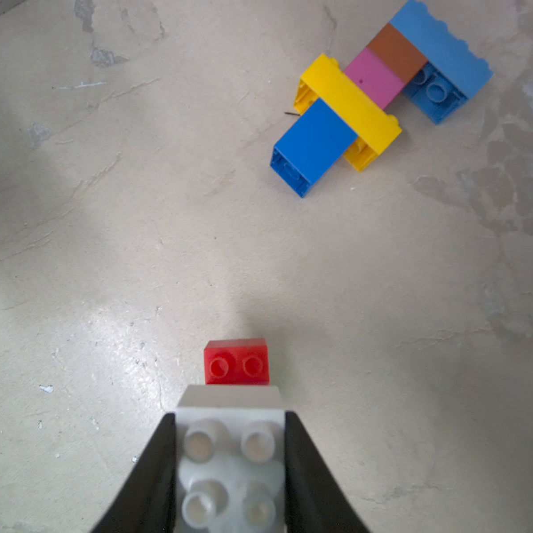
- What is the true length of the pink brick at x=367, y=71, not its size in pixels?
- 0.031 metres
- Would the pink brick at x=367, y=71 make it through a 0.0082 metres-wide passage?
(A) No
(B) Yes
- (A) No
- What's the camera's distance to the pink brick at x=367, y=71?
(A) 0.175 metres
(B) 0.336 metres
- (A) 0.175 metres
